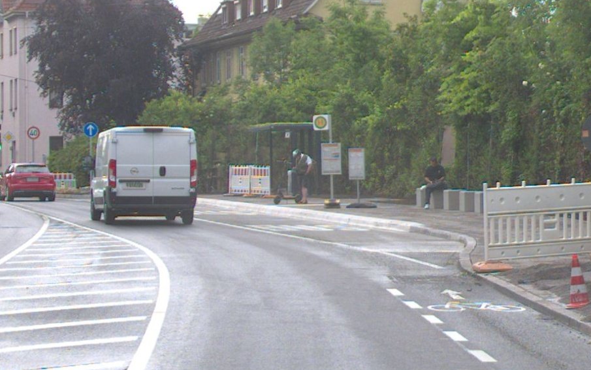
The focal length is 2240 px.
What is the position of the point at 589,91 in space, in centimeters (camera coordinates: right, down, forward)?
(673, -212, 5102)

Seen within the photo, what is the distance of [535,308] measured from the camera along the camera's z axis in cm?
2304

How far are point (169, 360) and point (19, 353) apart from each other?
4.44 feet

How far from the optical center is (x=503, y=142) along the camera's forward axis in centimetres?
6064

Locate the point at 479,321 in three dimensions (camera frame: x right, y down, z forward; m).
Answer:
(1.74, 1.29, 21.24)

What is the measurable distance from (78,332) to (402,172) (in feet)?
182

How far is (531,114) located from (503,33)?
2199mm

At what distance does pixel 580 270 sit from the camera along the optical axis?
85.7 ft

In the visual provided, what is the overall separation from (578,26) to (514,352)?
2855 cm

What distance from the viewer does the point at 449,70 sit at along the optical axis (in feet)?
217

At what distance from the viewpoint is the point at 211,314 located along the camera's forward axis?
21.6 metres

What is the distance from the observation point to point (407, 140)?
75.6m

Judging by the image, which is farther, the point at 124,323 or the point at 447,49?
the point at 447,49

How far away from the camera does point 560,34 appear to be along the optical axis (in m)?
50.0

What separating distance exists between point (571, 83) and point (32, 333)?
111ft

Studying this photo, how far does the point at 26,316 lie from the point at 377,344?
15.1 ft

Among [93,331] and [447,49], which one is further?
[447,49]

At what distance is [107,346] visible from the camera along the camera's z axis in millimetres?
18267

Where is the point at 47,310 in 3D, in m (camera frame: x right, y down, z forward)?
(-2.43, 1.22, 22.12)

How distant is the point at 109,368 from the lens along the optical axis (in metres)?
16.2
